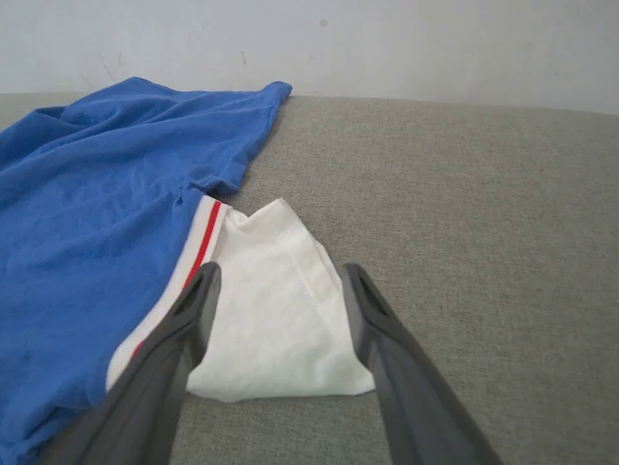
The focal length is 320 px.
Of the two, the white wall located at (387, 44) and the spot at pixel (191, 146), the farther is the white wall located at (387, 44).
Behind the spot at pixel (301, 398), at a greater camera distance, sits the spot at pixel (317, 191), by 9.2 centimetres.
The real-world distance between the white wall located at (387, 44) and the spot at pixel (327, 296) is approximately 40.0 centimetres.
Along the camera's viewing axis, the spot at pixel (327, 296) is 19.1 centimetres out.
The difference in camera distance, the spot at pixel (5, 110) minus the spot at pixel (20, 271), is 17.7 centimetres.
Taking depth into account, the spot at pixel (317, 191) and the spot at pixel (5, 110) are 45.5 centimetres apart.
The z-distance from the camera to the spot at pixel (264, 358) is 16.9 centimetres.
